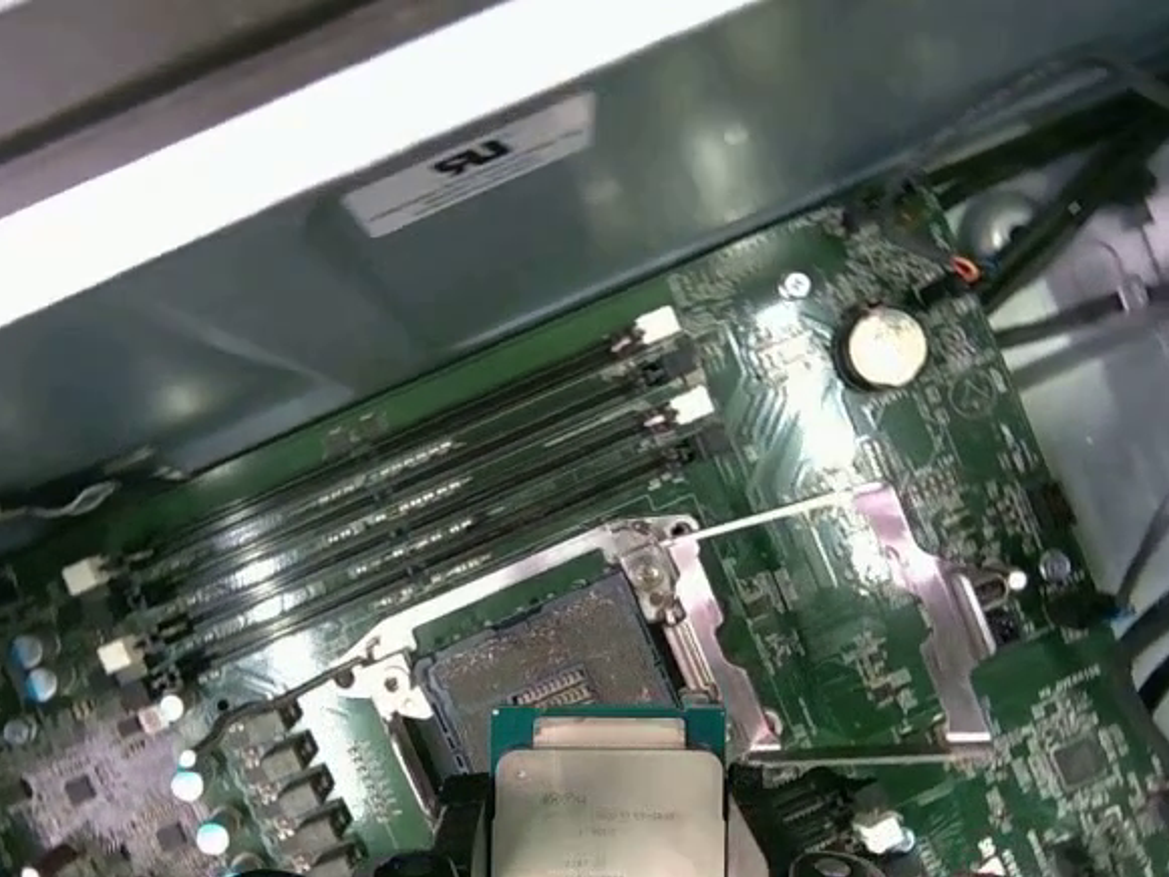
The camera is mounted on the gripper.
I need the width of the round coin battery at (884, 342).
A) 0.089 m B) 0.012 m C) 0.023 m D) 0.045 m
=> C)
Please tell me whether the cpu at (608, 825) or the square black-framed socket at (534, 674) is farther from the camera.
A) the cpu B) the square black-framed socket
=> B)
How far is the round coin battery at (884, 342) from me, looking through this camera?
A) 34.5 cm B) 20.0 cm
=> B)
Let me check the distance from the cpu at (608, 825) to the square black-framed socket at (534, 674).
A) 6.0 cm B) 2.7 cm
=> A)
